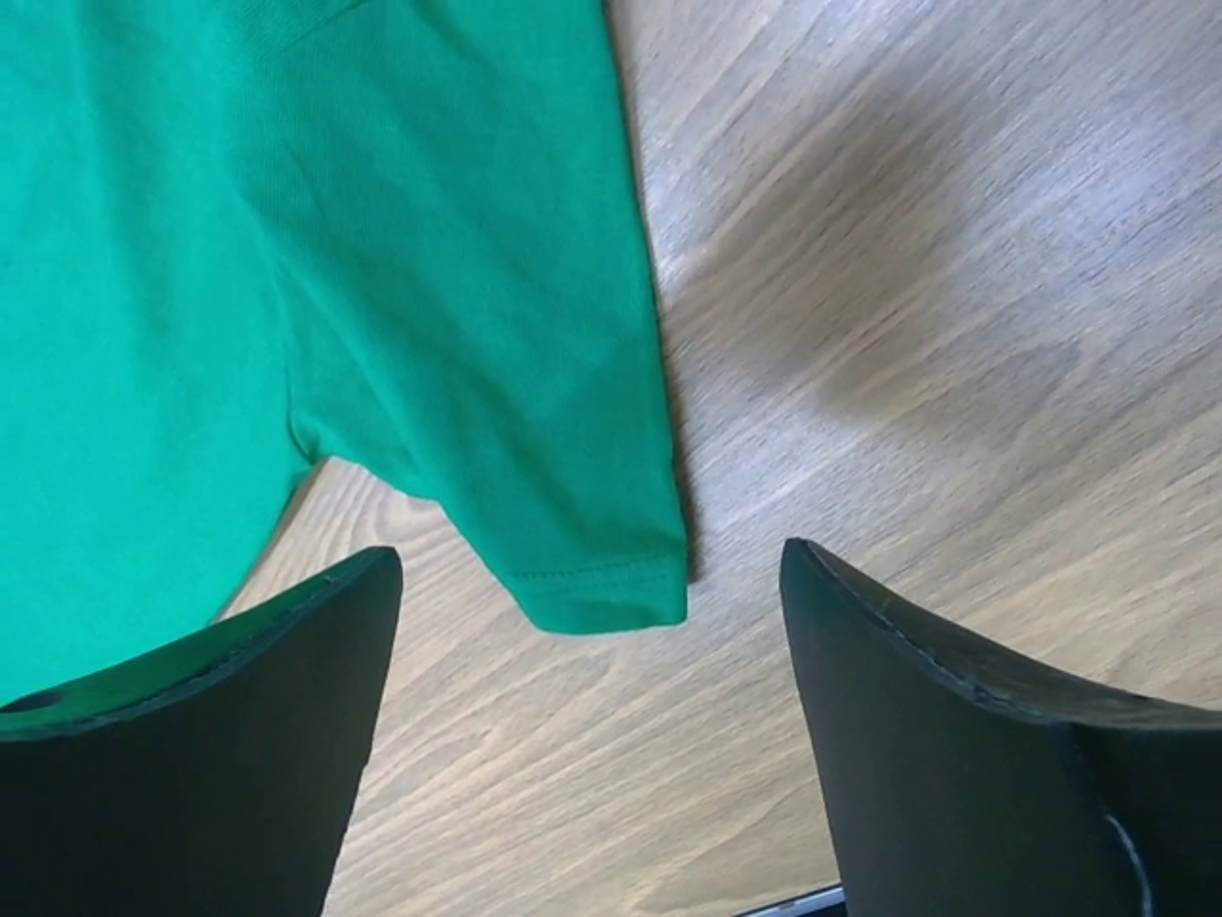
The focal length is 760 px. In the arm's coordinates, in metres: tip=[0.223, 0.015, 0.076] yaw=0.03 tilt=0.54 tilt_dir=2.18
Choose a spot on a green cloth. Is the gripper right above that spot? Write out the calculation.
Green cloth: pixel (308, 230)
Spot straight below the gripper: (658, 458)
Error right in the picture ≈ -0.091 m
Error up in the picture ≈ 0.055 m
Picture right, in the arm's axes = (cos(yaw), sin(yaw)) = (cos(0.03), sin(0.03)) = (1.000, 0.030)
Picture up, in the arm's axes = (-sin(yaw), cos(yaw)) = (-0.030, 1.000)
Move = error right × picture right + error up × picture up = -0.091 × (1.000, 0.030) + 0.055 × (-0.030, 1.000) = (-0.093, 0.052) m
Target = tip + move = (0.223, 0.015) + (-0.093, 0.052) = (0.130, 0.067) m
Distance to move = √((-0.093)² + 0.052²) = 0.107 m
Lined up (within 0.02 m)? 0.107 ≥ 0.02, so no
